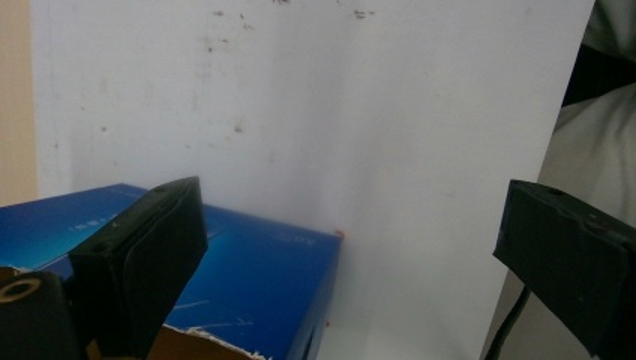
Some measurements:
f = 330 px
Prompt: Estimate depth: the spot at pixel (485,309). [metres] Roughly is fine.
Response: The spot at pixel (485,309) sits about 0.28 m away.

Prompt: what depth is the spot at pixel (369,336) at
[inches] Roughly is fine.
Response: Its depth is about 12 in.

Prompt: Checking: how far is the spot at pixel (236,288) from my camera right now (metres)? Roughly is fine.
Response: 0.20 m.

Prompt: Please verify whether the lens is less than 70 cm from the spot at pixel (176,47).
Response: yes

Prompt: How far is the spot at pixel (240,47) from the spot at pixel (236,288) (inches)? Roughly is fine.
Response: They're about 8 in apart.

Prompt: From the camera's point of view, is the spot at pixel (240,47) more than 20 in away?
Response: no

